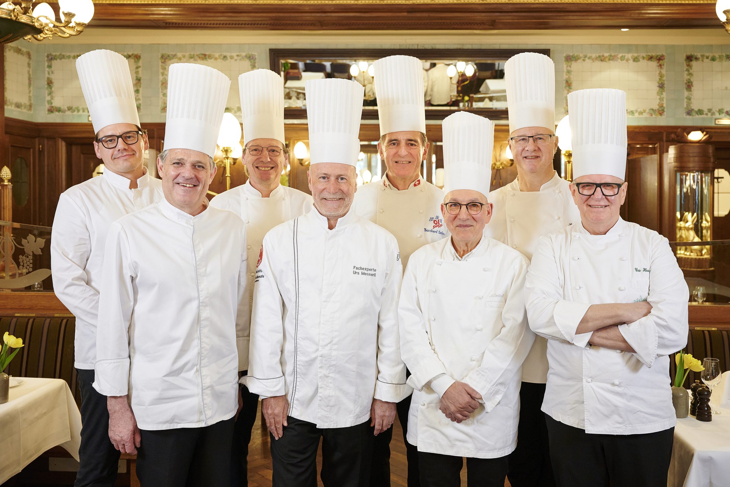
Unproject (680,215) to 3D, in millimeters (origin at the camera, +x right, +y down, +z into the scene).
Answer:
(3893, -352, 7106)

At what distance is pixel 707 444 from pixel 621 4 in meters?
5.83

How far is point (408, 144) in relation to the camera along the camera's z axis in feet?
8.21

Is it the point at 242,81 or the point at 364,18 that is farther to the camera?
the point at 364,18

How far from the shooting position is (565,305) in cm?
180

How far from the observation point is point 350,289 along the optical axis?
1.96 metres

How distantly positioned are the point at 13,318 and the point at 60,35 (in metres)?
2.18

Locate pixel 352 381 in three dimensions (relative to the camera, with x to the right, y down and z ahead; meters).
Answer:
(-0.04, 0.47, 1.96)

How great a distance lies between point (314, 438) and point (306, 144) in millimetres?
5926

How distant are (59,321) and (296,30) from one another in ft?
16.5

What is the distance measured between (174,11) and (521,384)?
6.12 metres

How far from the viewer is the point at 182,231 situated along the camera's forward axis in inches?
73.3

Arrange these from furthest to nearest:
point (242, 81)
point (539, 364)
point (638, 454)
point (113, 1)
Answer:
point (113, 1)
point (242, 81)
point (539, 364)
point (638, 454)

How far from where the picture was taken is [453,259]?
204cm

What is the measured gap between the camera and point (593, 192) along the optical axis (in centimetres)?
191

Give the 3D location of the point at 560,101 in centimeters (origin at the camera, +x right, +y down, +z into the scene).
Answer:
(245, -177, 721)

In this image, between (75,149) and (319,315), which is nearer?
(319,315)

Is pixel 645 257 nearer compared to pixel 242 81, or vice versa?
pixel 645 257

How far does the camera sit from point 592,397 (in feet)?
5.88

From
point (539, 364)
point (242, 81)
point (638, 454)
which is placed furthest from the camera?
point (242, 81)

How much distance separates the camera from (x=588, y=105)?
2047mm

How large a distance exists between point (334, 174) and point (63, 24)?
10.8ft

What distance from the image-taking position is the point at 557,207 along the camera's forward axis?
2.33m
